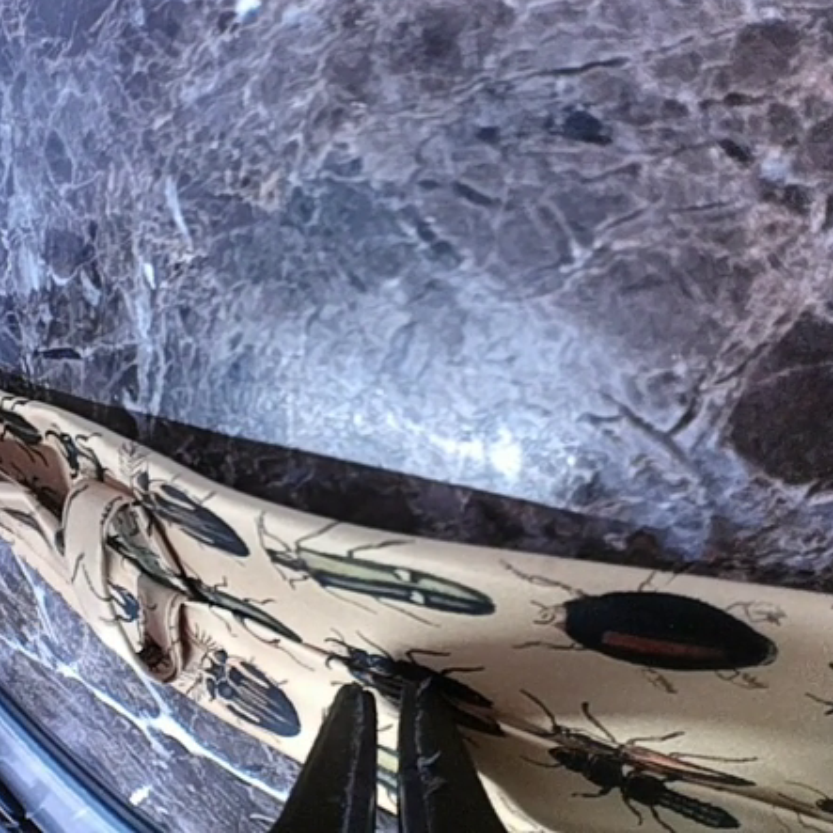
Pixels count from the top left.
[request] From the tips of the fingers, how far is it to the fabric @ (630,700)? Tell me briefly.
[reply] roughly 4.1 centimetres
